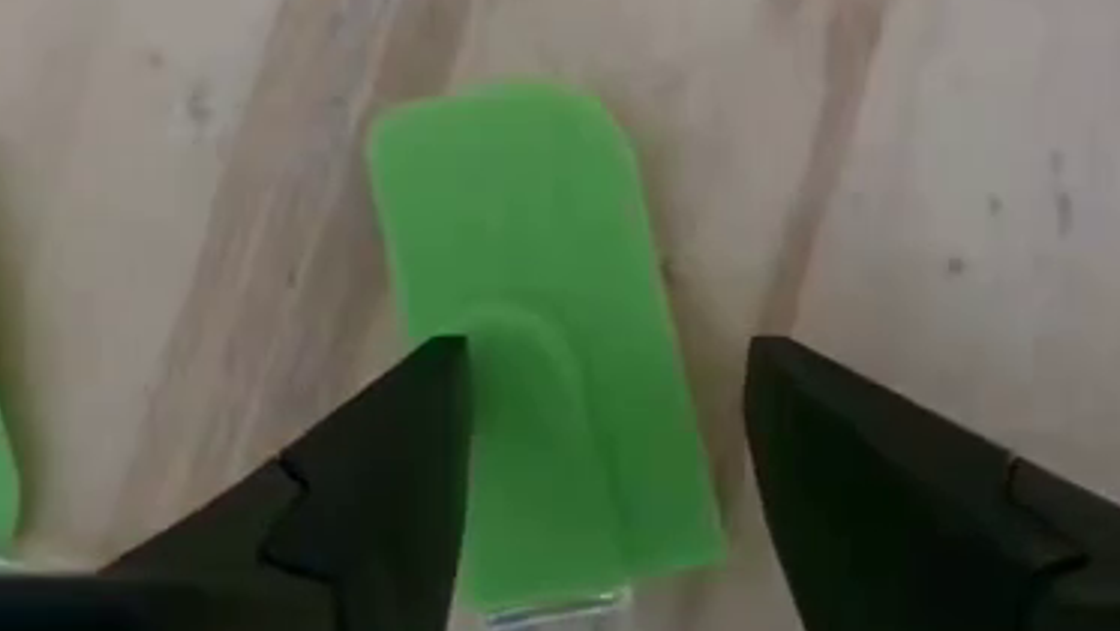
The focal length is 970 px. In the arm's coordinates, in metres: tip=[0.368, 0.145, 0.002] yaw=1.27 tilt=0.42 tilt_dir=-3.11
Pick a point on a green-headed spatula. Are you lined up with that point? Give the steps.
Green-headed spatula: at (544, 362)
Going straight down, the gripper lands at: (603, 371)
Offset right in the image ~ -0.006 m
Offset up in the image ~ 0.001 m
Image right, in the arm's axes = (cos(yaw), sin(yaw)) = (cos(1.27), sin(1.27)) = (0.296, 0.955)
Image up, in the arm's axes = (-sin(yaw), cos(yaw)) = (-0.955, 0.296)
Move = offset right * image right + offset up * image up = -0.006 * (0.296, 0.955) + 0.001 * (-0.955, 0.296) = (-0.003, -0.005) m
Target = tip + move = (0.368, 0.145) + (-0.003, -0.005) = (0.365, 0.140) m
Distance to move = sqrt((-0.003)**2 + (-0.005)**2) = 0.006 m
Lined up (within 0.02 m)? 0.006 < 0.02, so yes
